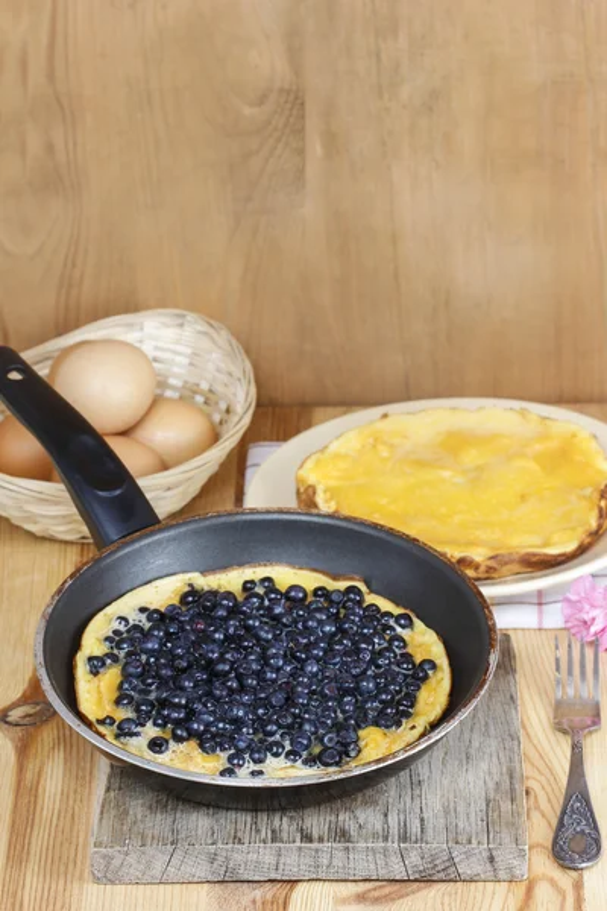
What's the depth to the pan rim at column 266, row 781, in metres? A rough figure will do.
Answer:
Roughly 0.90 metres.
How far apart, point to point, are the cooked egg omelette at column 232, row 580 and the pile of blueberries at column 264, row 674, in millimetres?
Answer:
Approximately 93 millimetres.
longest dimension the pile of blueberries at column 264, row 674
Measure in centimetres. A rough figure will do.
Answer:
17 centimetres or so.
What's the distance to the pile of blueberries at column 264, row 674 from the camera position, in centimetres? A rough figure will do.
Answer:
Roughly 98 centimetres from the viewpoint.
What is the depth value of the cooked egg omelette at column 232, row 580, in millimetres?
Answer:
1058 millimetres, roughly.
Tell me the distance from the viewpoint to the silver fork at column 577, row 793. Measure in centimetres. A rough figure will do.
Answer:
Its depth is about 97 centimetres.
